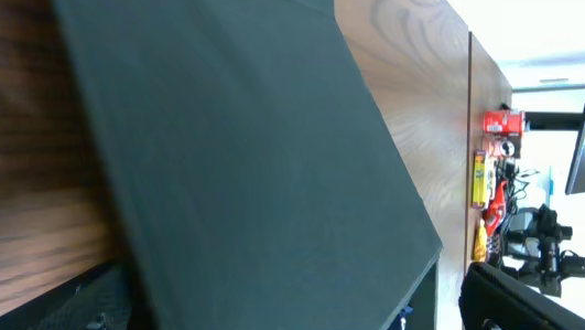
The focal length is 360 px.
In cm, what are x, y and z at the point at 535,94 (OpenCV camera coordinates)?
(137.5, -39.8, 198.9)

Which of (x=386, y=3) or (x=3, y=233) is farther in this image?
(x=386, y=3)

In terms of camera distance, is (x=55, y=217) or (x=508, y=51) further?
(x=508, y=51)

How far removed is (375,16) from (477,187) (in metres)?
0.698

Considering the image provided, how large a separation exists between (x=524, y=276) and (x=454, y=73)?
951mm

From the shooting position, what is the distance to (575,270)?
1175 mm

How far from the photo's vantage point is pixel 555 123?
1.320 metres

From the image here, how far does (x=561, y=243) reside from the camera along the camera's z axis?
1.256 metres

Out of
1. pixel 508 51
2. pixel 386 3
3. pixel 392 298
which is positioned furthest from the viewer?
pixel 508 51

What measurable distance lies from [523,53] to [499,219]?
22.66 inches

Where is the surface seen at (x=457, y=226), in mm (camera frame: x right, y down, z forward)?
(354, 132, 769)

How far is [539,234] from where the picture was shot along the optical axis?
4.343 ft

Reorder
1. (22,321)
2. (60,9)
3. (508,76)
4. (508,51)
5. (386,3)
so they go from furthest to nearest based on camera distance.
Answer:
(508,76)
(508,51)
(386,3)
(60,9)
(22,321)

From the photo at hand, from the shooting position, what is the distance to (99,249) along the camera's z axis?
0.444 ft

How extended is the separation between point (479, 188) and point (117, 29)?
0.938 metres

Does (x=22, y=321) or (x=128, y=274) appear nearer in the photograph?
(x=22, y=321)

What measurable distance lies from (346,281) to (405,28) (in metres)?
0.358

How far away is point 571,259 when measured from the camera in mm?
1187

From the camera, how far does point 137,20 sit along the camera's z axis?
0.409ft

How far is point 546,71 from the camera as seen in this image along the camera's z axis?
5.163 feet

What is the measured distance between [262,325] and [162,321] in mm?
32

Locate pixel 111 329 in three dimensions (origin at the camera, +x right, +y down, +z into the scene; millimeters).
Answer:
(-44, 40, 88)

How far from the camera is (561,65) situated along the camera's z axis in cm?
143.0
